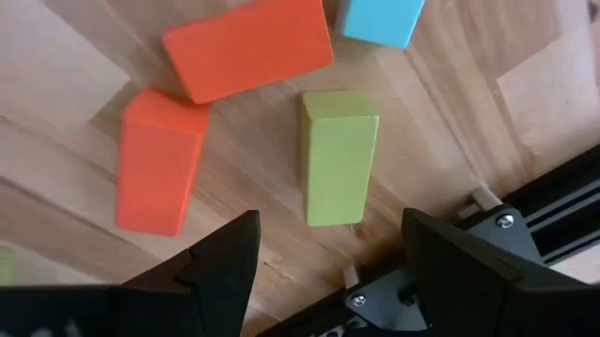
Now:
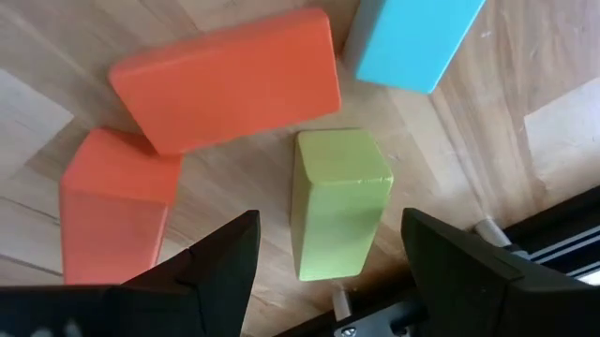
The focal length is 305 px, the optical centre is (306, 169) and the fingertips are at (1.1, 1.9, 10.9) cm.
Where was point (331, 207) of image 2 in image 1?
[329, 143]
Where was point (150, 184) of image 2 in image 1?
[187, 122]
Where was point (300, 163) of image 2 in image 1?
[304, 113]
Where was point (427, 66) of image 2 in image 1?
[398, 22]
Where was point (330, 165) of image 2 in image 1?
[327, 108]
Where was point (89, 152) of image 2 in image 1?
[142, 100]
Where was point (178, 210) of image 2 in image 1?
[205, 166]
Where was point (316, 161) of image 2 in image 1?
[316, 106]
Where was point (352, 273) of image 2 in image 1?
[354, 221]
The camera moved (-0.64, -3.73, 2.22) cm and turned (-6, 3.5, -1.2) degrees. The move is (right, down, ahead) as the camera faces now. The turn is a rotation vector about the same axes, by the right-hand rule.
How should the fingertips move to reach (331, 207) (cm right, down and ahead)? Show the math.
In image 1: (329, 143)
Lens distortion: small
Corrected for the turn = (329, 143) rotated by (6, -3.5, 1.2) degrees = (311, 111)
Parallax in y = 111 - 207 = -96 px
Pixels from centre = 111 - 169 = -58 px
Depth = (focal length * move down - pixels from centre * move ahead) / parallax = (305 * (-3.73) - (-58) * 2.22) / (-96) = (-1137.65 - (-128.76)) / (-96) = -1008.89 / (-96) = 10.5 cm
Right of the camera = (x - centre x) * depth / focal length = (331 - 306) * 10.5 / 305 = 0.9 cm
Down from the camera = (y - centre y) * depth / focal length = (207 - 169) * 10.5 / 305 = 1.3 cm
From the fingertips = (right, down, depth) - fingertips = (0.9, 1.3, 10.5) - (1.1, 1.9, 10.9) = (-0.2, -0.6, -0.4) cm
Between the fingers? yes
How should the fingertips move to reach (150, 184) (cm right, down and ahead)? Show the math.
In image 1: (187, 122)
Lens distortion: small
Corrected for the turn = (187, 122) rotated by (6, -3.5, 1.2) degrees = (163, 84)
Parallax in y = 84 - 184 = -100 px
Pixels from centre = 84 - 169 = -85 px
Depth = (focal length * move down - pixels from centre * move ahead) / parallax = (305 * (-3.73) - (-85) * 2.22) / (-100) = (-1137.65 - (-188.7)) / (-100) = -948.95 / (-100) = 9.5 cm
Right of the camera = (x - centre x) * depth / focal length = (150 - 306) * 9.5 / 305 = -4.9 cm
Down from the camera = (y - centre y) * depth / focal length = (184 - 169) * 9.5 / 305 = 0.5 cm
From the fingertips = (right, down, depth) - fingertips = (-4.9, 0.5, 9.5) - (1.1, 1.9, 10.9) = (-6.0, -1.4, -1.4) cm
Between the fingers? no
